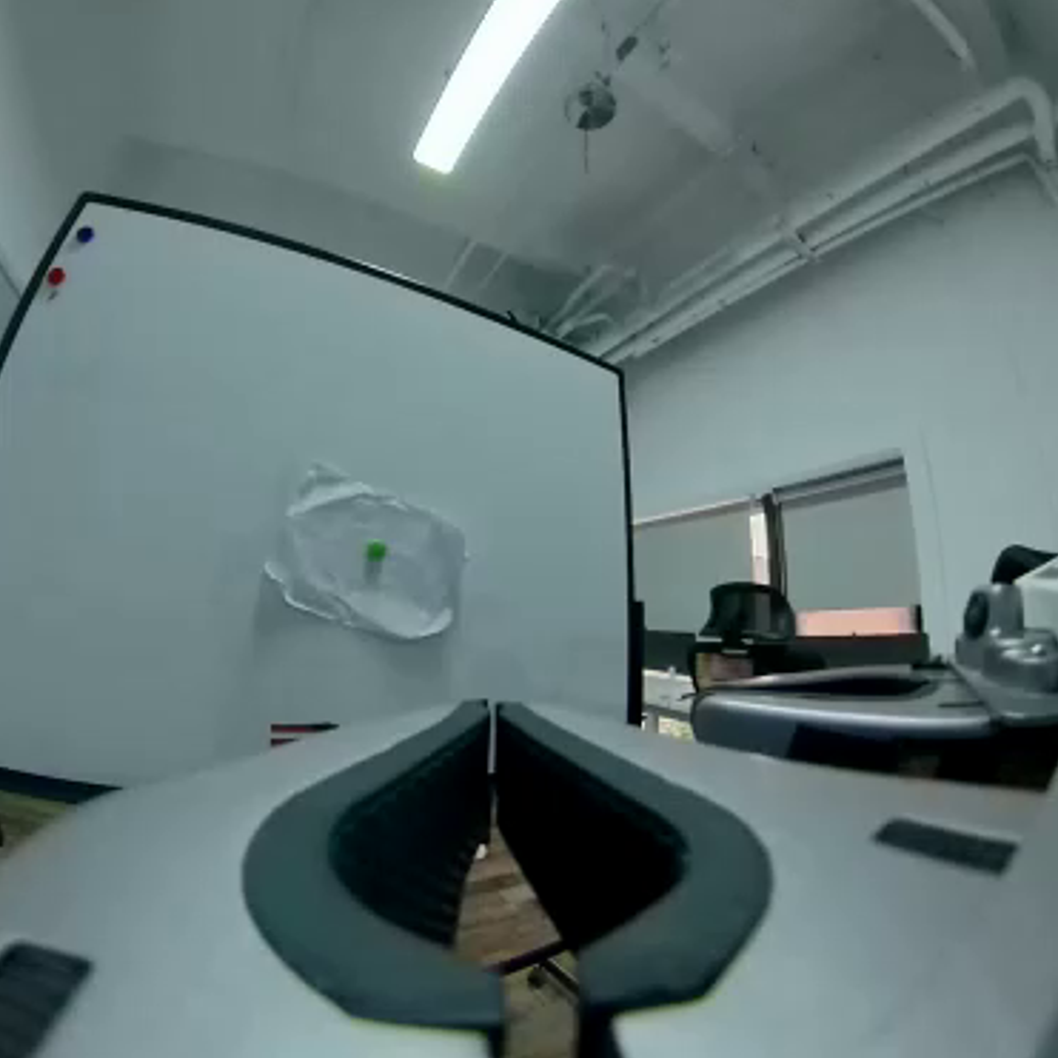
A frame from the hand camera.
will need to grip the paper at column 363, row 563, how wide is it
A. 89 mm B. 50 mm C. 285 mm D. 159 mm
C

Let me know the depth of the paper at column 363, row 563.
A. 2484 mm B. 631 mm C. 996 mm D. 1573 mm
B

